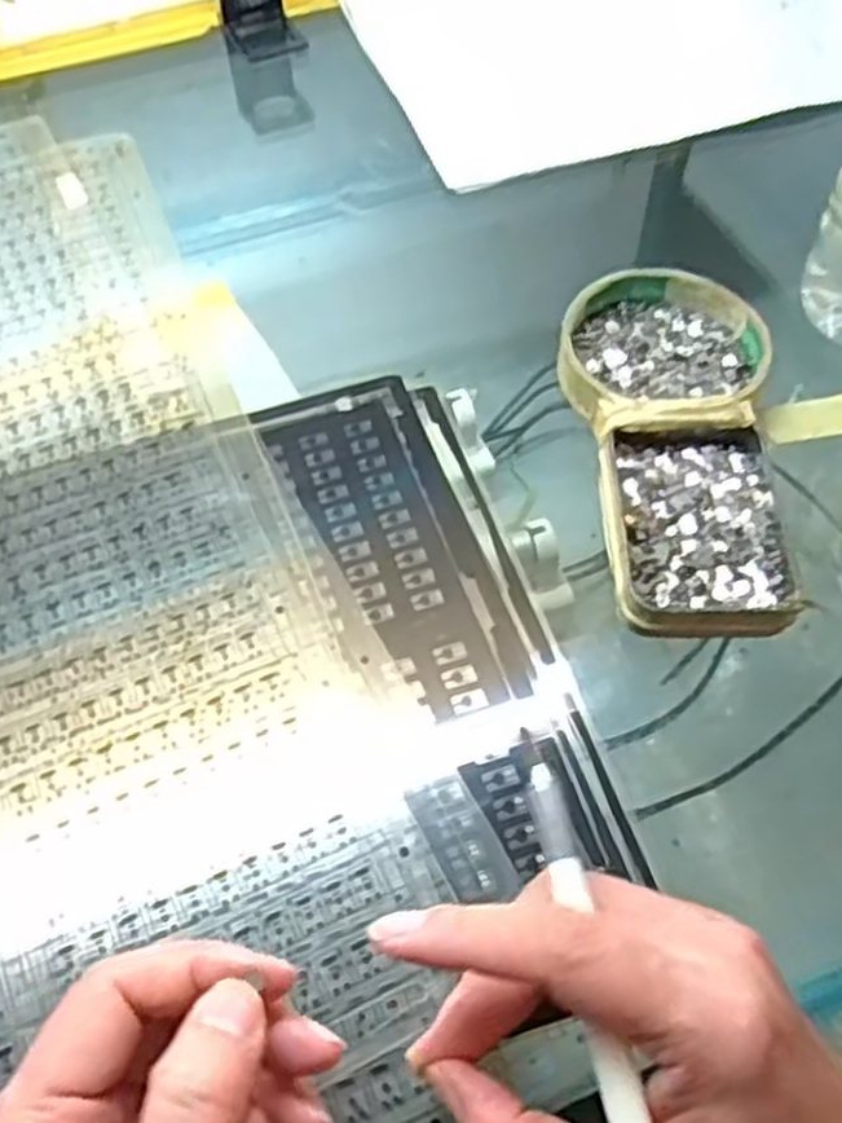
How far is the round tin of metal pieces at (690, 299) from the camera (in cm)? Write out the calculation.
Opposite edges: (557, 344), (772, 344)
Actual size ≈ 8.9 cm
Size in pixels = 772 − 557 = 215 px
Focal length ≈ 1010 px
Depth = focal length × actual size ÷ size in pixels = 1010 × 8.9 ÷ 215 = 41.8 cm
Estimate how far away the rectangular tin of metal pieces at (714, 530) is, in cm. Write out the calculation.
Opposite edges: (706, 424), (706, 637)
Actual size ≈ 7.9 cm
Size in pixels = 637 − 424 = 213 px
Depth = focal length × actual size ÷ size in pixels = 1010 × 7.9 ÷ 213 = 37.5 cm
